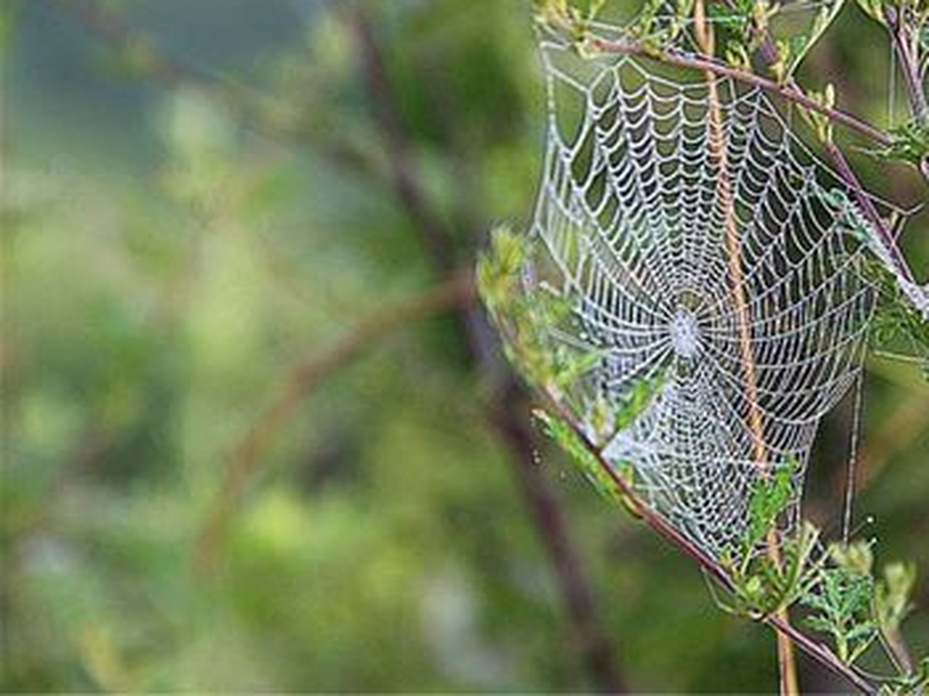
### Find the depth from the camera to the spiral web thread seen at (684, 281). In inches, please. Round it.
I'd estimate 41 inches.

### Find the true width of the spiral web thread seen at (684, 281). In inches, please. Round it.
Approximately 4 inches.

